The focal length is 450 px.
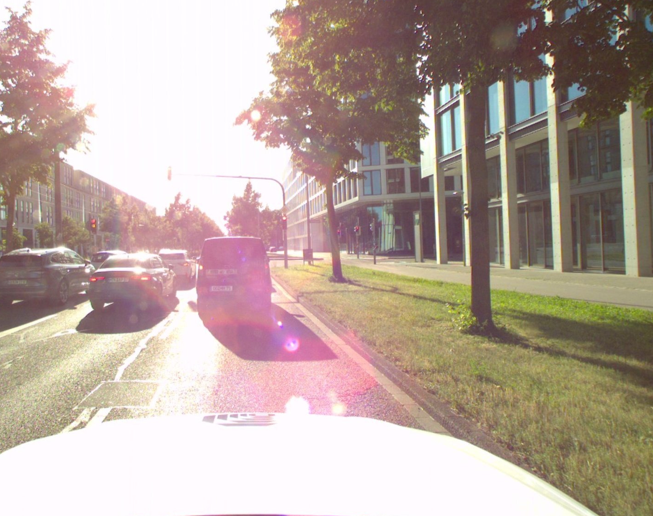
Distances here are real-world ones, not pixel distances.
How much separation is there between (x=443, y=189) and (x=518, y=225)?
2889cm

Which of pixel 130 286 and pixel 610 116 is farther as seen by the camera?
pixel 130 286

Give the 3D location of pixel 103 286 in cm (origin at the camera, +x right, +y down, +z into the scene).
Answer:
(-530, 68, 977)

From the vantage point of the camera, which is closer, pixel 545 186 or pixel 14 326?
pixel 14 326

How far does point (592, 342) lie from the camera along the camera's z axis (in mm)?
7129

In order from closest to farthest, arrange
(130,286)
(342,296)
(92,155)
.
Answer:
(130,286) < (342,296) < (92,155)

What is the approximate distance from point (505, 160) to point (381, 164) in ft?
93.7

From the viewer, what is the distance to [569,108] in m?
7.44

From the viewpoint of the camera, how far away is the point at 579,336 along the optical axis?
297 inches

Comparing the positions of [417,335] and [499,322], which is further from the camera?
[499,322]

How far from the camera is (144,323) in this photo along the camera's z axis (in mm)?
8607

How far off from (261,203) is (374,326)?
216ft

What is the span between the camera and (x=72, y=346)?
6421 mm

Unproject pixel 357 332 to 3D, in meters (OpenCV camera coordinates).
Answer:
(0.41, 1.17, 7.43)

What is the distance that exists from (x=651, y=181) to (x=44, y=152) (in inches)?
865

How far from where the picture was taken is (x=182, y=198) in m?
69.1

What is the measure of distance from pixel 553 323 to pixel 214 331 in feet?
18.8

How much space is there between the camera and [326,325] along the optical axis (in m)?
8.73

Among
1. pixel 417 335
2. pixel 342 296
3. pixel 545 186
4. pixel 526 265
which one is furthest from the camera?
pixel 526 265

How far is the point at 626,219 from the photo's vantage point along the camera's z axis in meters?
19.1

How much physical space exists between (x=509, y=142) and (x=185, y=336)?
23.2 m

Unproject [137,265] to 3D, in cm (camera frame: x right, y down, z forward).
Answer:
(-463, 20, 1022)

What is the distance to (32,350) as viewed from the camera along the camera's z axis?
19.9 feet
